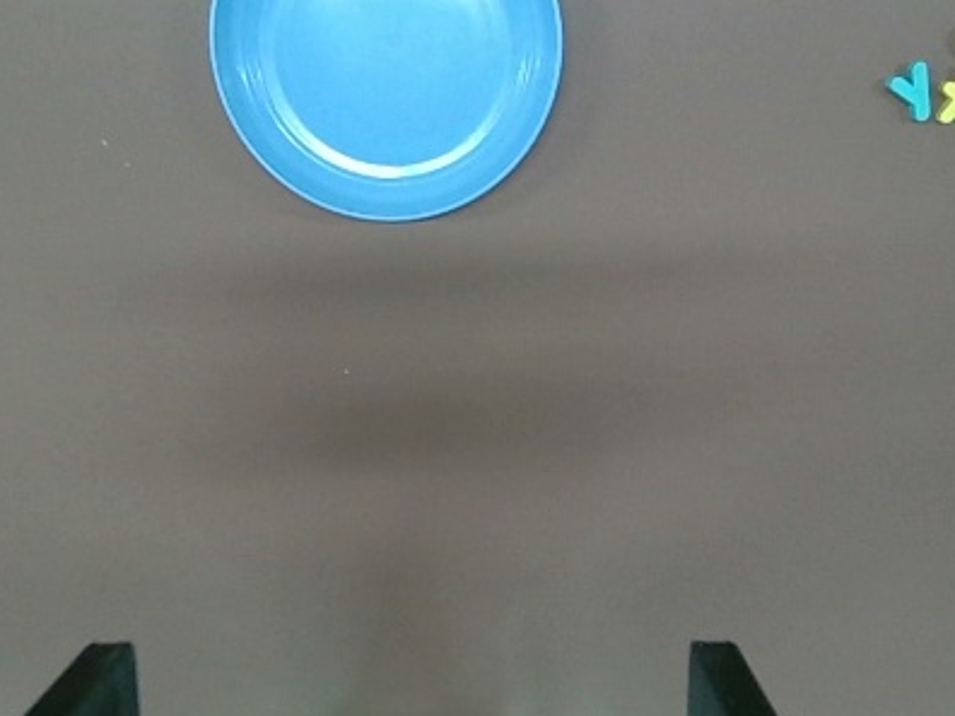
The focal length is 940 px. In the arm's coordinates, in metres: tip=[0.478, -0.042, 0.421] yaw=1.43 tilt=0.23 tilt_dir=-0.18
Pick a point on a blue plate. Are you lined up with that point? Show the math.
Blue plate: at (384, 3)
Spot straight below the gripper: (462, 194)
Offset right in the image ≈ -0.042 m
Offset up in the image ≈ 0.109 m
Image right, in the arm's axes = (cos(yaw), sin(yaw)) = (cos(1.43), sin(1.43)) = (0.140, 0.990)
Image up, in the arm's axes = (-sin(yaw), cos(yaw)) = (-0.990, 0.140)
Move = offset right × image right + offset up × image up = -0.042 × (0.140, 0.990) + 0.109 × (-0.990, 0.140) = (-0.114, -0.026) m
New position = tip + move = (0.478, -0.042) + (-0.114, -0.026) = (0.364, -0.068) m
Length of the move = √((-0.114)² + (-0.026)²) = 0.117 m
Lined up (within 0.02 m)? 0.117 ≥ 0.02, so no
